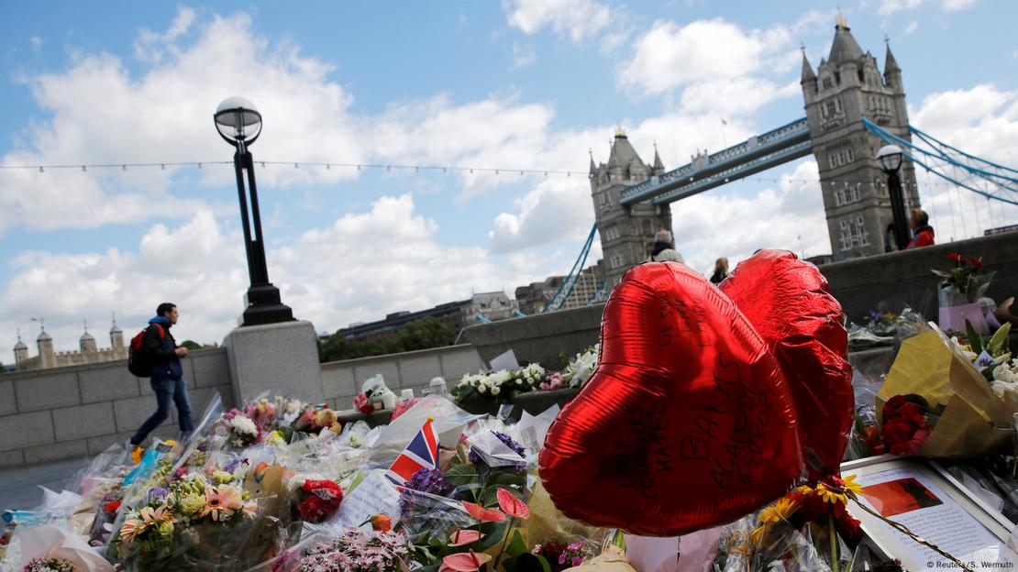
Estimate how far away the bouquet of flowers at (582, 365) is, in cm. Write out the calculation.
Endpoints: (600, 346), (567, 383)
True size ≈ 31.2 cm
Apparent size = √((600 - 567)² + (383 - 346)²) = 50 px
Focal length ≈ 750 px
Depth = focal length · true size / apparent size = 750 · 31.2 / 50 = 468.0 cm
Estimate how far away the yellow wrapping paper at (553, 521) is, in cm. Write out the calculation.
Endpoints: (531, 488), (598, 542)
True size ≈ 20.9 cm
Apparent size = √((598 - 531)² + (542 - 488)²) = 86 px
Depth = focal length · true size / apparent size = 750 · 20.9 / 86 = 182.3 cm
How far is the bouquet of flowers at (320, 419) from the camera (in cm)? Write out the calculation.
Endpoints: (292, 427), (341, 424)
True size ≈ 29.9 cm
Apparent size = √((341 - 292)² + (427 - 424)²) = 49 px
Depth = focal length · true size / apparent size = 750 · 29.9 / 49 = 457.7 cm
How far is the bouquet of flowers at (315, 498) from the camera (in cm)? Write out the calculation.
Endpoints: (294, 500), (342, 500)
True size ≈ 13.9 cm
Apparent size = 342 - 294 = 48 px
Depth = focal length · true size / apparent size = 750 · 13.9 / 48 = 217.2 cm
